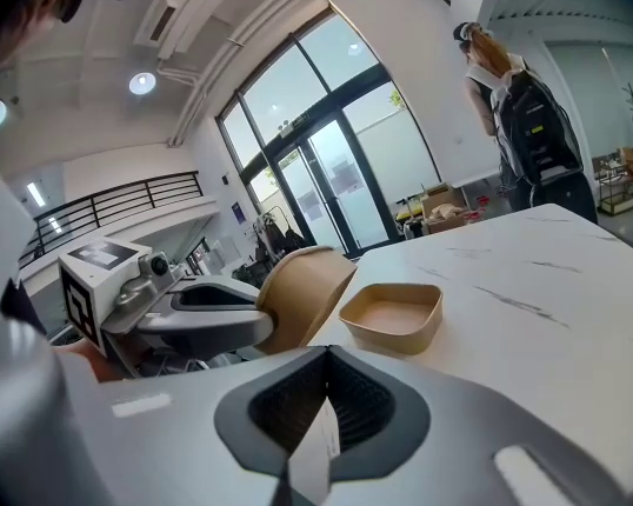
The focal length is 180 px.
If I'm looking through this camera, how far away is the held container seen at 306,295? Round it. Spell it out.
Thirteen centimetres
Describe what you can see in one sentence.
In a bright room with large glass doors, a tan square tray sits on a white marbled table near two grippers, while a person wearing a black backpack stands in the background.
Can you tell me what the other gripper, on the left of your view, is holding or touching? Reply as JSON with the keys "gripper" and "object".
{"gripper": "left", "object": "brown container"}
How far from the camera would you say the spot at pixel 212,271 is? Round it. Spell it out.
Four hundred sixty-eight centimetres
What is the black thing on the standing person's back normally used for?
It is used for carrying belongings on your back.
